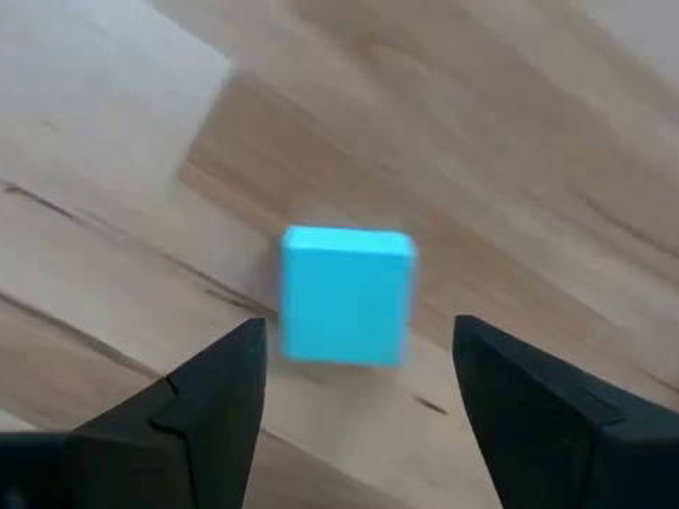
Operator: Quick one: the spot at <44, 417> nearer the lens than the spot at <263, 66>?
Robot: nope
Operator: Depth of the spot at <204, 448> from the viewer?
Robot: about 66 mm
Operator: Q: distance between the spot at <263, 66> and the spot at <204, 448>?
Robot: about 80 mm
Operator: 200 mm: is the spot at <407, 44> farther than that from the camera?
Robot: nope
